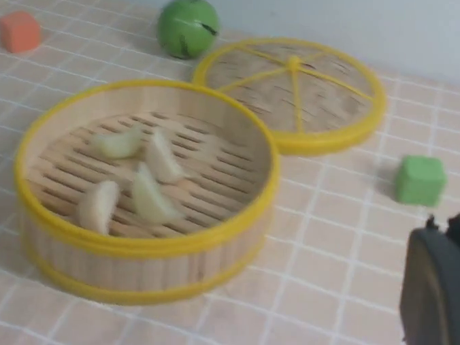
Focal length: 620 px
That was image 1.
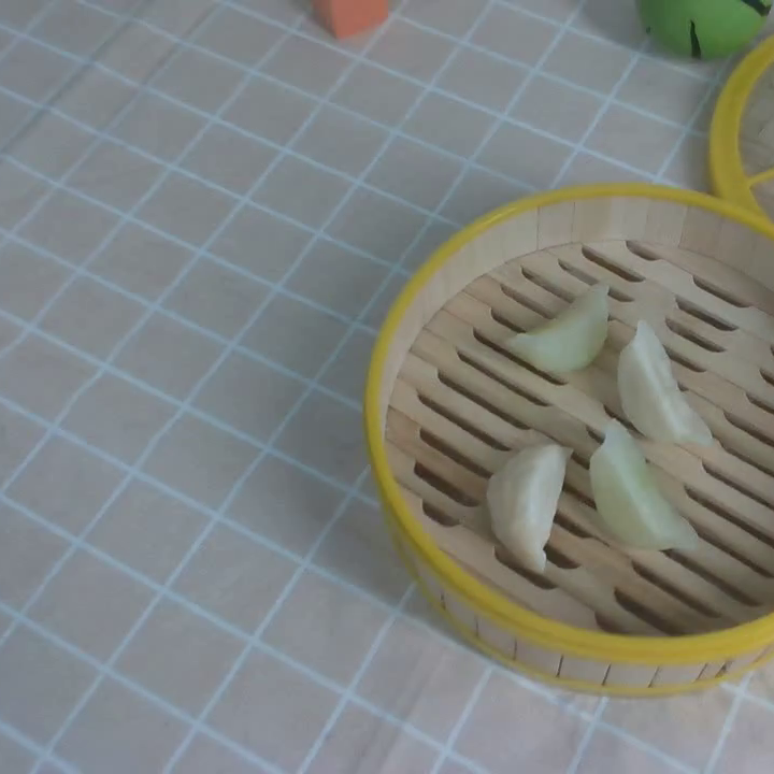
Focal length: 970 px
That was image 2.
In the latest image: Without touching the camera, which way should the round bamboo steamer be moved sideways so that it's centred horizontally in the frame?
left
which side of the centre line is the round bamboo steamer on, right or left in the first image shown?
left
